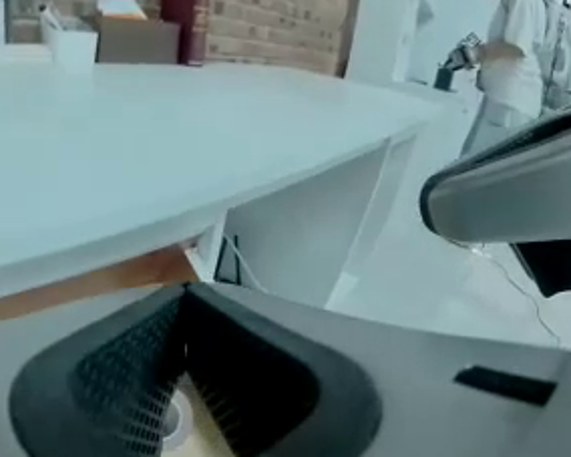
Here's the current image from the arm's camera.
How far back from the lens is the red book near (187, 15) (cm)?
The depth is 55.1 cm.
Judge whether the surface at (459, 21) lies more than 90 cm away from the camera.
yes
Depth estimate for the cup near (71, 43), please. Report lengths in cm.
The camera is 38.7 cm from the cup near (71, 43).
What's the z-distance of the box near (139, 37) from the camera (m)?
I'd estimate 0.493 m.
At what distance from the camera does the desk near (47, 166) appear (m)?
I'd say 0.137 m.
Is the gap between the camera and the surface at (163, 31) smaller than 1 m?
yes
